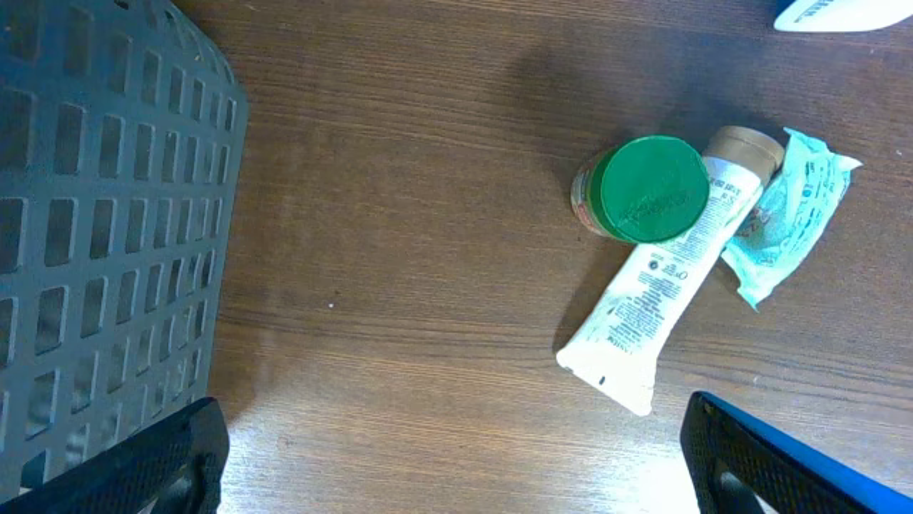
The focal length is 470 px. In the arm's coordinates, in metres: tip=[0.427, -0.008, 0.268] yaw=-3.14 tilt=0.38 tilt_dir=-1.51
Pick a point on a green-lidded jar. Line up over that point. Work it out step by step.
Green-lidded jar: pixel (642, 184)
Where the gripper would land: (466, 274)
Offset right in the picture ≈ 0.105 m
Offset up in the picture ≈ 0.065 m
Picture right, in the arm's axes = (cos(yaw), sin(yaw)) = (cos(-3.14), sin(-3.14)) = (-1.000, -0.002)
Picture up, in the arm's axes = (-sin(yaw), cos(yaw)) = (0.002, -1.000)
Move = offset right × picture right + offset up × picture up = 0.105 × (-1.000, -0.002) + 0.065 × (0.002, -1.000) = (-0.105, -0.065) m
New position = tip + move = (0.427, -0.008) + (-0.105, -0.065) = (0.322, -0.073) m
Distance to move = √((-0.105)² + (-0.065)²) = 0.123 m
Lined up to begin with (within 0.02 m)? 0.123 ≥ 0.02, so no
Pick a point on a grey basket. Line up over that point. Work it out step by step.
Grey basket: pixel (124, 100)
Where the gripper would land: (466, 274)
Offset right in the picture ≈ -0.151 m
Offset up in the picture ≈ 0.093 m
Picture right, in the arm's axes = (cos(yaw), sin(yaw)) = (cos(-3.14), sin(-3.14)) = (-1.000, -0.002)
Picture up, in the arm's axes = (-sin(yaw), cos(yaw)) = (0.002, -1.000)
Move = offset right × picture right + offset up × picture up = -0.151 × (-1.000, -0.002) + 0.093 × (0.002, -1.000) = (0.151, -0.093) m
New position = tip + move = (0.427, -0.008) + (0.151, -0.093) = (0.578, -0.101) m
Distance to move = √(0.151² + (-0.093)²) = 0.177 m
Lined up to begin with (within 0.02 m)? 0.177 ≥ 0.02, so no
